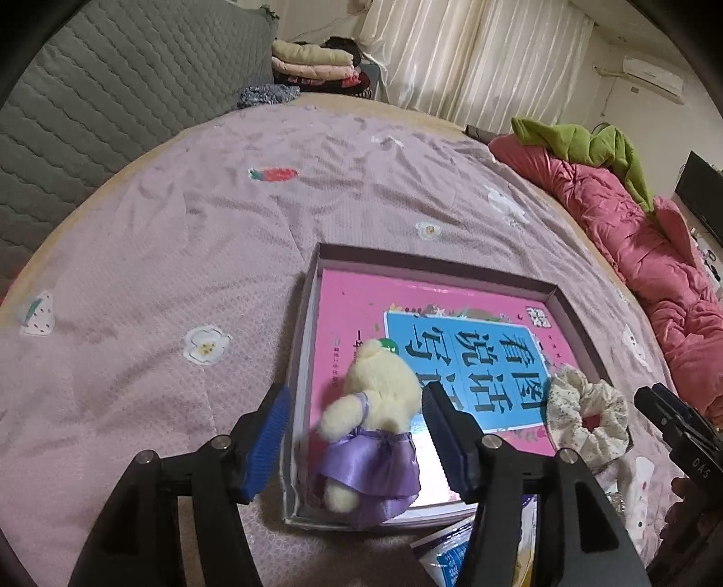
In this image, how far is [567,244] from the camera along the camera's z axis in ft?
1.512

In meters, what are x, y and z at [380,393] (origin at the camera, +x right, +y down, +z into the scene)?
(0.012, 0.044, 0.151)

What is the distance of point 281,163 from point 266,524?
1.534 ft

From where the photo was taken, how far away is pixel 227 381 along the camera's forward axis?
0.171 metres

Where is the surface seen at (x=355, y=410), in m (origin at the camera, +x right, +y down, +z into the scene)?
(-0.002, 0.049, 0.139)

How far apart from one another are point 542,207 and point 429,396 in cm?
65.8

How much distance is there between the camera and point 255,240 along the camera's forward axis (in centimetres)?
26.8

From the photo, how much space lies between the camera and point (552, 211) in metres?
0.523

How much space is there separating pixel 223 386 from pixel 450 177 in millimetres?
536

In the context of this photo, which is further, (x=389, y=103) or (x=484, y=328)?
(x=389, y=103)

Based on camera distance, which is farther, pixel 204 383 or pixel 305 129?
pixel 305 129

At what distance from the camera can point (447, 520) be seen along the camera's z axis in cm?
10.9

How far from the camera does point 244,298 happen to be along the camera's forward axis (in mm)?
218

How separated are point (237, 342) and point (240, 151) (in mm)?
397

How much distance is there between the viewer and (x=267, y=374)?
18.2 centimetres

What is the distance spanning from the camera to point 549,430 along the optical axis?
18.1cm

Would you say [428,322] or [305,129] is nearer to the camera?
[428,322]

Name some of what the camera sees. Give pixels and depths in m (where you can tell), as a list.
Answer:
- big bed (190, 235): 0.247 m
- grey padded headboard (113, 90)
